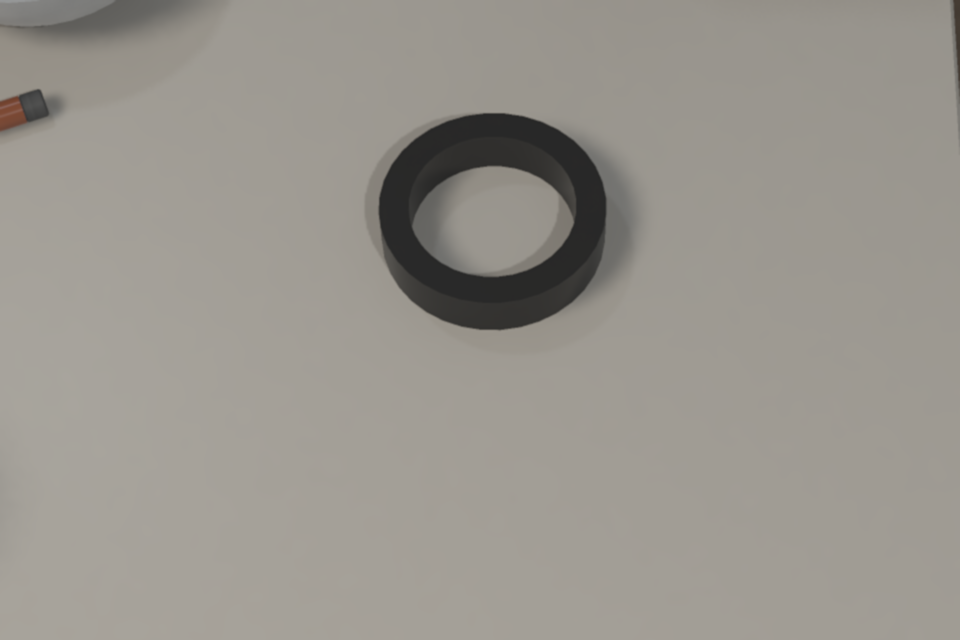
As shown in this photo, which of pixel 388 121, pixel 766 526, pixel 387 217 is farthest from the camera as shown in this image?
pixel 388 121

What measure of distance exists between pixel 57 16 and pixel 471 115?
204 mm

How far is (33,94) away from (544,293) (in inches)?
10.65

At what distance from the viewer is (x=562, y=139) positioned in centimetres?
90.5

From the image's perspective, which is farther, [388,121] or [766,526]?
[388,121]

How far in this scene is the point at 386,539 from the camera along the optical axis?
831mm

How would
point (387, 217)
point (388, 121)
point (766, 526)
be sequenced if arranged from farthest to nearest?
point (388, 121) > point (387, 217) > point (766, 526)

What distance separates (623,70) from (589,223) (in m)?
0.11

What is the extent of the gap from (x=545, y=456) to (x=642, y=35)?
0.774 feet

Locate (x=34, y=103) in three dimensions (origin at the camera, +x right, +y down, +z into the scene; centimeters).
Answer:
(-21.3, -10.3, 93.6)

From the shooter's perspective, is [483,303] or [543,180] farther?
[543,180]

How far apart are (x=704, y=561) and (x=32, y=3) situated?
0.40 m

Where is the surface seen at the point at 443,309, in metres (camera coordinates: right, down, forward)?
(-0.016, -0.005, 0.876)

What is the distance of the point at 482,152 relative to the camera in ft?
3.01

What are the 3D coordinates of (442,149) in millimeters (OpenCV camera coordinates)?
(-17, -79, 904)

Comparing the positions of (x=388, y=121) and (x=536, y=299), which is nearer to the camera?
(x=536, y=299)

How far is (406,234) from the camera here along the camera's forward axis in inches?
34.66

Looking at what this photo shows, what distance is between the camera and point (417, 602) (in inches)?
32.15

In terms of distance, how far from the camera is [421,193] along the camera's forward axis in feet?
2.99

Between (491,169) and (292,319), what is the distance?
121mm

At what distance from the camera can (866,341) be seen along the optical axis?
2.870ft

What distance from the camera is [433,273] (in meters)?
0.87

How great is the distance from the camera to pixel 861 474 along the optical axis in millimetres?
842
